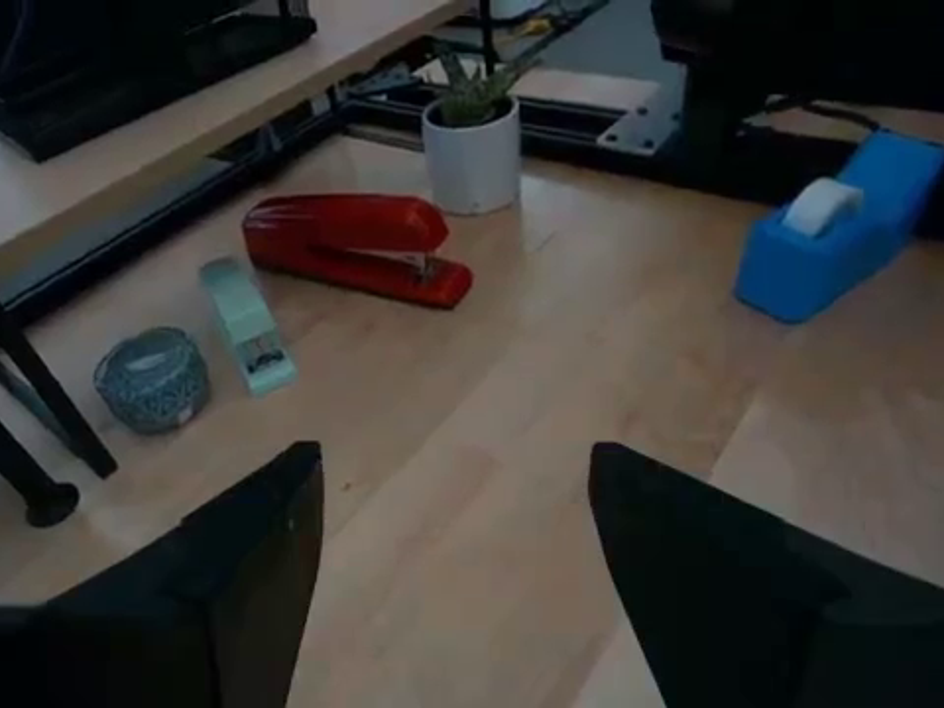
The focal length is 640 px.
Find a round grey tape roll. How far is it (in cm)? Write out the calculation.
Position in the image: (150, 378)
Edges: (106, 406), (201, 358)
Span in pixels = √((201 − 106)² + (406 − 358)²) = 106 px
Actual span ≈ 6.0 cm
Distance = focal length × actual span / span in pixels = 640 × 6.0 / 106 = 36.2 cm
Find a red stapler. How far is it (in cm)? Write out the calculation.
Position in the image: (360, 244)
Edges: (349, 288), (370, 194)
Span in pixels = √((370 − 349)² + (288 − 194)²) = 96 px
Actual span ≈ 6.8 cm
Distance = focal length × actual span / span in pixels = 640 × 6.8 / 96 = 45.3 cm
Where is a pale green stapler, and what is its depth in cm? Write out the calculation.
Position in the image: (248, 329)
Edges: (223, 334), (269, 313)
Span in pixels = √((269 − 223)² + (334 − 313)²) = 51 px
Actual span ≈ 3.0 cm
Distance = focal length × actual span / span in pixels = 640 × 3.0 / 51 = 37.6 cm
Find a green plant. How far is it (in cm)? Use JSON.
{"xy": [474, 144], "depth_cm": 46.7}
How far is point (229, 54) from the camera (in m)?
0.400
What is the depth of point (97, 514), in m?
0.350
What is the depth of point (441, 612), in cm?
28.0
